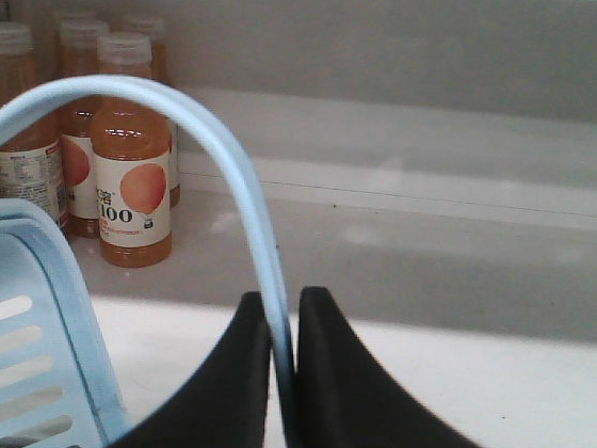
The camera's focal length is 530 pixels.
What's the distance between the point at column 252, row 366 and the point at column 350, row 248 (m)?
0.468

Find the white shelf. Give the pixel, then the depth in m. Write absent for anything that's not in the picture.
column 406, row 248, 0.558 meters

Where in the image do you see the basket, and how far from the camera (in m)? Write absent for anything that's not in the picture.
column 22, row 332, 0.252 meters

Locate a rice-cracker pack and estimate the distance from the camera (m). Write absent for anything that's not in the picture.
absent

